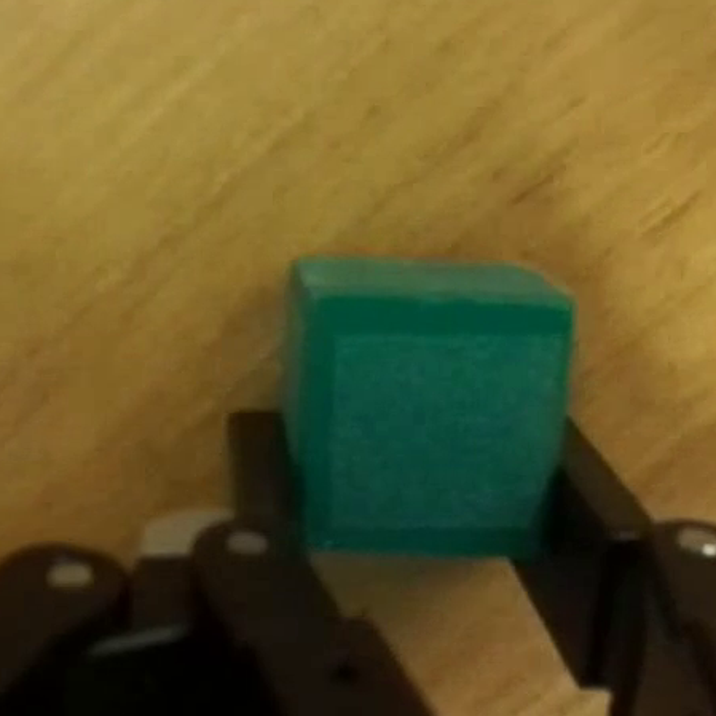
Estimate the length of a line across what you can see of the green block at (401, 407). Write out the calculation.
Physical size ≈ 3.5 cm
Edge pixels: (284, 401), (566, 416)
Size in the image = √((566 - 284)² + (416 - 401)²) = 282 px
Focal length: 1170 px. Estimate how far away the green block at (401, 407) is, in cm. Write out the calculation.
Distance = focal length × physical size / size in the image = 1170 × 3.5 / 282 = 14.5 cm
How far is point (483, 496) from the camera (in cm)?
14.9
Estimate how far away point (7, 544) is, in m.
0.174
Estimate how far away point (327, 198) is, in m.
0.163
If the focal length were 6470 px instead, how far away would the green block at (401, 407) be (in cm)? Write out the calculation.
Distance = focal length × physical size / size in the image = 6470 × 3.5 / 282 = 80.3 cm
